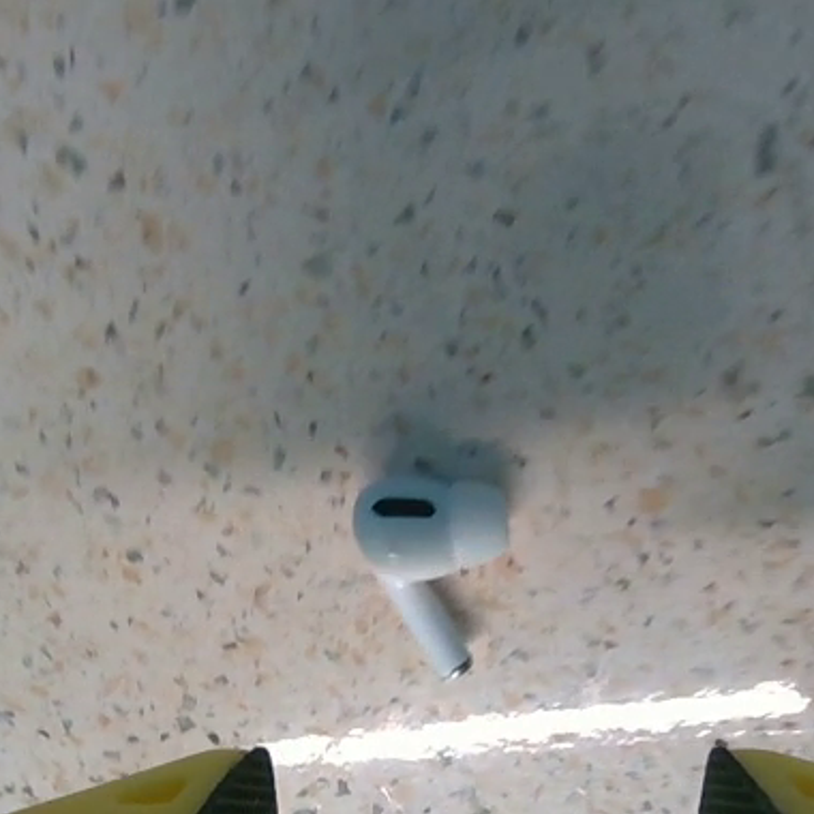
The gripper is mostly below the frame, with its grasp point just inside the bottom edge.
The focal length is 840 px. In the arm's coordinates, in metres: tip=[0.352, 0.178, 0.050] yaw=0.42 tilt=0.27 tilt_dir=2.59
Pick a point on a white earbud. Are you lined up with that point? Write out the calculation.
White earbud: pixel (425, 532)
Spot straight below the gripper: (524, 639)
Offset right in the picture ≈ -0.013 m
Offset up in the picture ≈ 0.021 m
Picture right, in the arm's axes = (cos(yaw), sin(yaw)) = (cos(0.42), sin(0.42)) = (0.913, 0.408)
Picture up, in the arm's axes = (-sin(yaw), cos(yaw)) = (-0.408, 0.913)
Move = offset right × picture right + offset up × picture up = -0.013 × (0.913, 0.408) + 0.021 × (-0.408, 0.913) = (-0.020, 0.014) m
Goal = tip + move = (0.352, 0.178) + (-0.020, 0.014) = (0.332, 0.192) m
Length of the move = √((-0.020)² + 0.014²) = 0.024 m
Lined up (within 0.02 m)? 0.024 ≥ 0.02, so no
